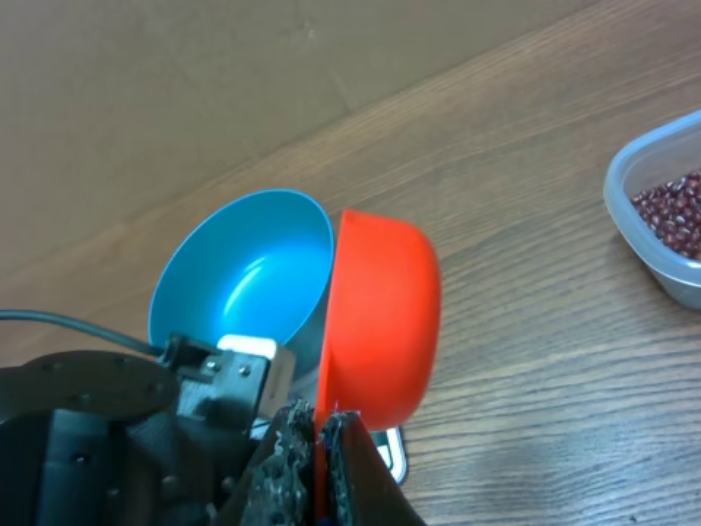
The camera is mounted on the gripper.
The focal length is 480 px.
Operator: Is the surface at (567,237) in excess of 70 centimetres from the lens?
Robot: Nope.
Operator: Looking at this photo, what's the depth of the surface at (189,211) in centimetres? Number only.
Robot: 63.1
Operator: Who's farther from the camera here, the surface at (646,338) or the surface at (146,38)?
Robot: surface at (146,38)
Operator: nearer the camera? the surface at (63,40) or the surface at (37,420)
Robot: surface at (37,420)
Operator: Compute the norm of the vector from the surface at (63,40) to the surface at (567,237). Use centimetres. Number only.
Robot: 53.7
